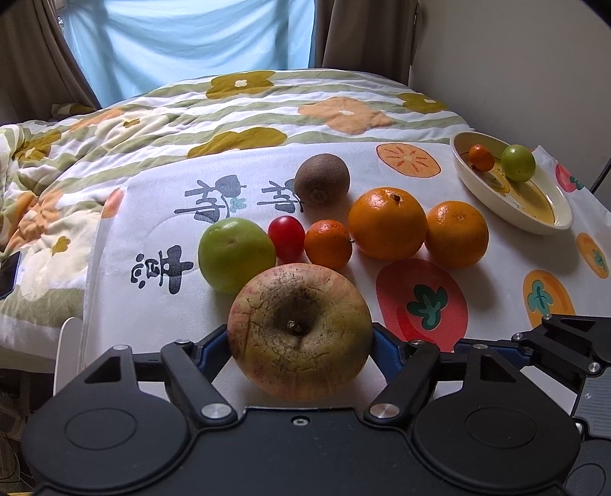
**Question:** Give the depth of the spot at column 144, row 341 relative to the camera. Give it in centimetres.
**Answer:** It's 16.9 centimetres away.

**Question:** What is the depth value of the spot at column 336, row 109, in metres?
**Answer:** Approximately 0.803 metres.

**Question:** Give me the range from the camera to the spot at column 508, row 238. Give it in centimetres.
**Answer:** 24.4 centimetres, roughly.

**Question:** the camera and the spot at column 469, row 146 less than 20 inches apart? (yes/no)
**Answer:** yes

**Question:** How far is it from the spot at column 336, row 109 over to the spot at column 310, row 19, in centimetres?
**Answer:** Roughly 82.7 centimetres.

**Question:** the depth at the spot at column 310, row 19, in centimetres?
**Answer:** Depth: 106.9 centimetres.

